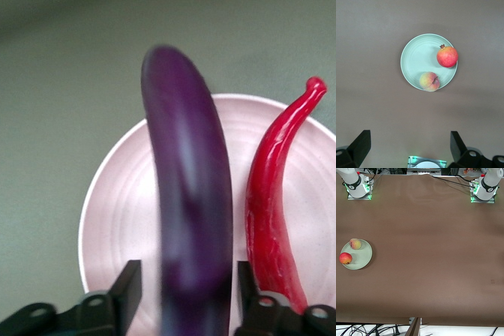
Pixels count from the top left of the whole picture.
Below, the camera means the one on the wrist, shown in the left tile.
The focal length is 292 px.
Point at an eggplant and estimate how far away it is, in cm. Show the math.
Pixel: (186, 192)
Opposite edges: (158, 196), (231, 191)
Apparent span = √((231 − 158)² + (196 − 191)²) = 73 px
Physical span ≈ 3.9 cm
Depth = focal length × physical span / apparent span = 292 × 3.9 / 73 = 15.6 cm
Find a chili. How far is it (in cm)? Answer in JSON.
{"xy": [269, 208], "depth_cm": 19.3}
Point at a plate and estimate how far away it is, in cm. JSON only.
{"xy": [123, 208], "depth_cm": 20.9}
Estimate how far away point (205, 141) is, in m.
0.152
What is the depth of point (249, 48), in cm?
21.3
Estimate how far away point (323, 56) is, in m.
0.205
